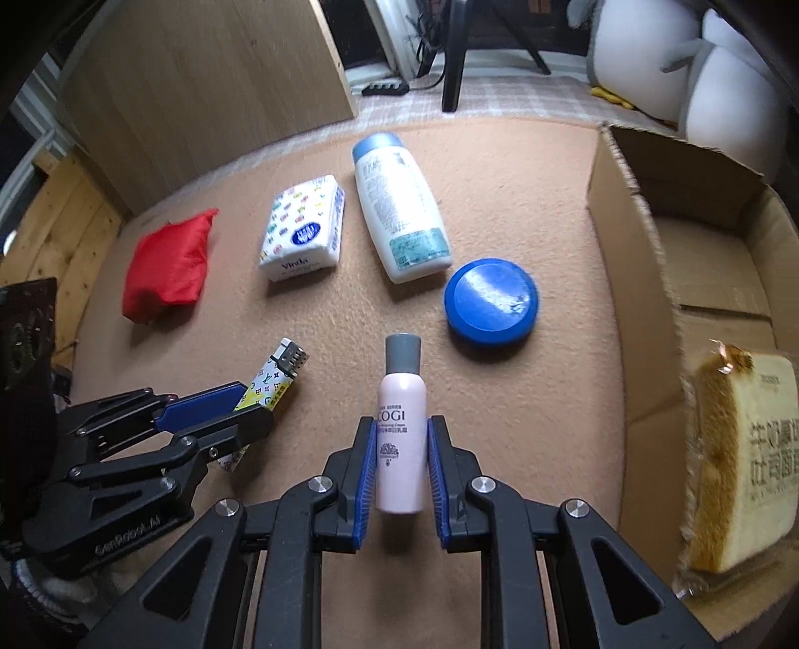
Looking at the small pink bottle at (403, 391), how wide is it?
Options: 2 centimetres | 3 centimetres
2 centimetres
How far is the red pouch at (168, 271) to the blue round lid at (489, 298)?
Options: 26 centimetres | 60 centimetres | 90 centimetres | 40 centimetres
26 centimetres
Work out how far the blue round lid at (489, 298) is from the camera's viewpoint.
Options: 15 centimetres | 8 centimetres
15 centimetres
